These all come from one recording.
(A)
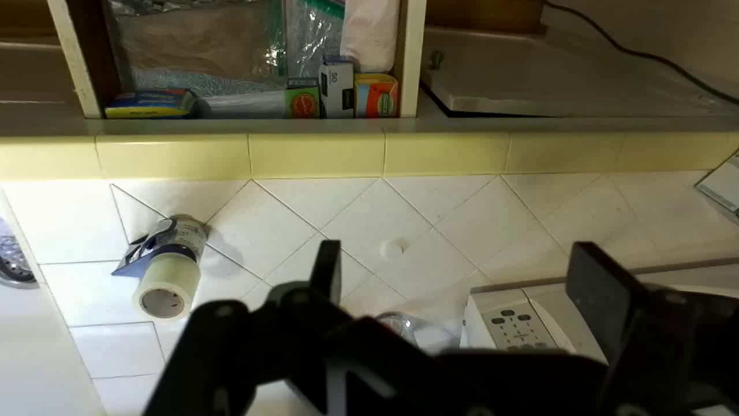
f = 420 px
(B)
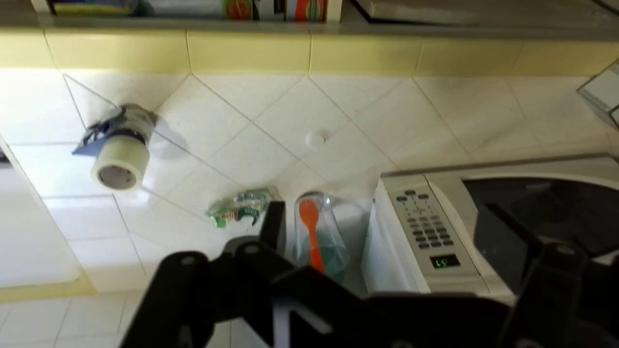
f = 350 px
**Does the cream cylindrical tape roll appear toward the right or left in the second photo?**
Left

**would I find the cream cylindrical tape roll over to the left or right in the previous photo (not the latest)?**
Left

